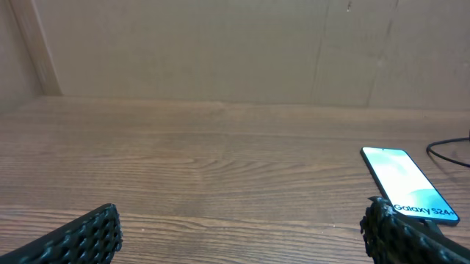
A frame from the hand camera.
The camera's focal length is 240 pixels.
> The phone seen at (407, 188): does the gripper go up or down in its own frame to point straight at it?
Down.
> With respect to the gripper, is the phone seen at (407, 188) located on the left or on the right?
Right.
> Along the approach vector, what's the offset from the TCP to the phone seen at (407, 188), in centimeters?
19.9 cm.
